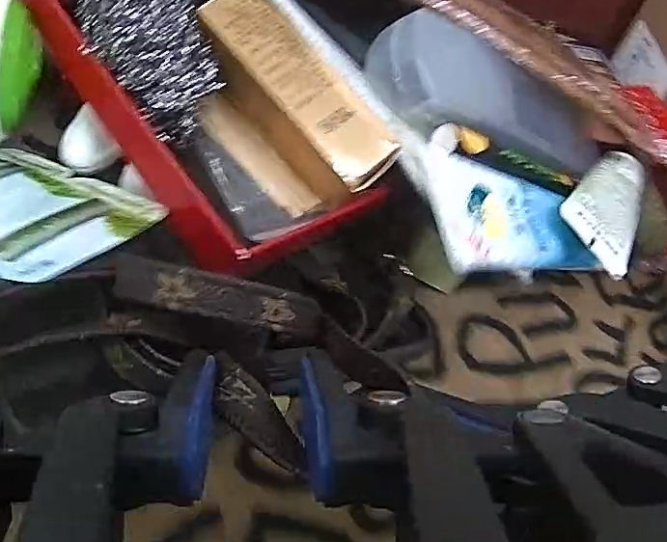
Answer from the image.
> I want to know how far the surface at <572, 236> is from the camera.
The camera is 279 mm from the surface at <572, 236>.
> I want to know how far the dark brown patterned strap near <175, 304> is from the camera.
The camera is 167 mm from the dark brown patterned strap near <175, 304>.
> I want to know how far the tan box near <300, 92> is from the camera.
The camera is 243 mm from the tan box near <300, 92>.
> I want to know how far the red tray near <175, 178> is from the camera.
The camera is 218 mm from the red tray near <175, 178>.
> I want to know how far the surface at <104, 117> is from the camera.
The camera is 227 mm from the surface at <104, 117>.
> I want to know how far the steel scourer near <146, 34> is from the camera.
The camera is 232 mm from the steel scourer near <146, 34>.
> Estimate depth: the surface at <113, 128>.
Somewhere near 227 mm.
